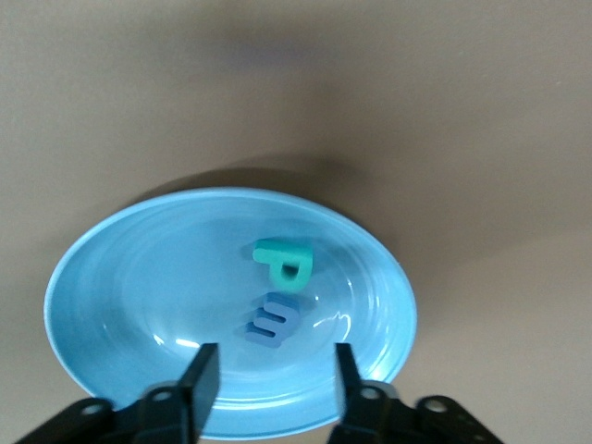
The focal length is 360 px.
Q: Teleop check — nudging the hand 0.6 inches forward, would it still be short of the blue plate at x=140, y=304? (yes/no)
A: yes
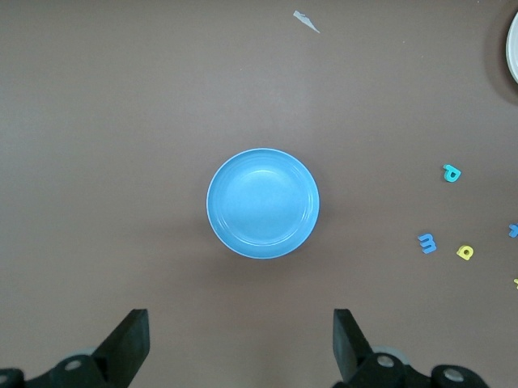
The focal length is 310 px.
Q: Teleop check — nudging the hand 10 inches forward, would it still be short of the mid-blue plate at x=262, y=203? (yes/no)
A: yes
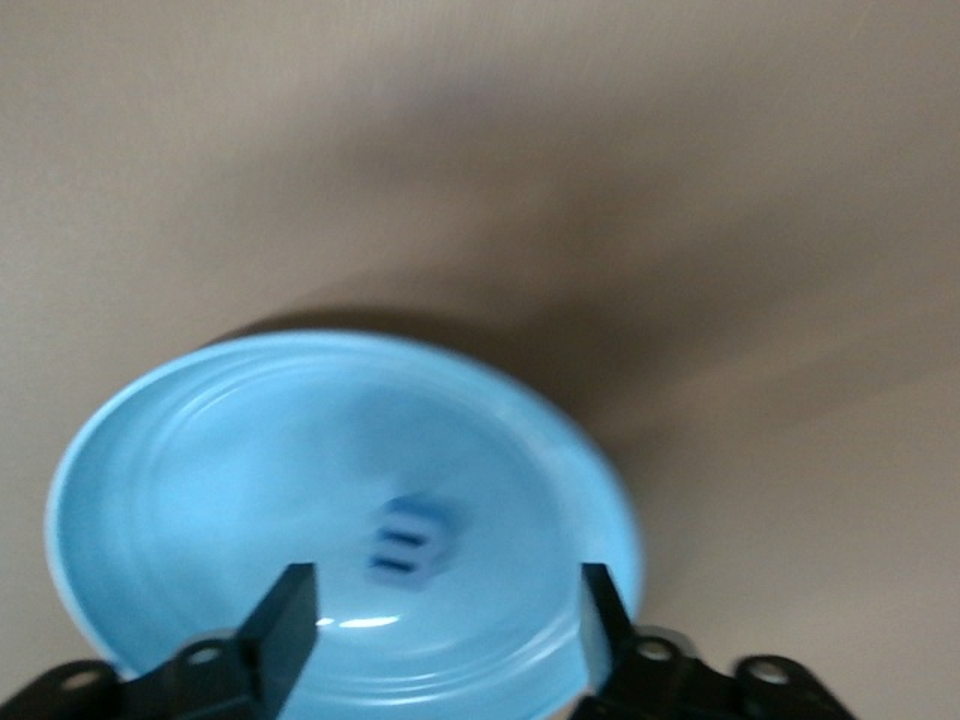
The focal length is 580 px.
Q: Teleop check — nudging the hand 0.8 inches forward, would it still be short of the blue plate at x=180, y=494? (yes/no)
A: yes
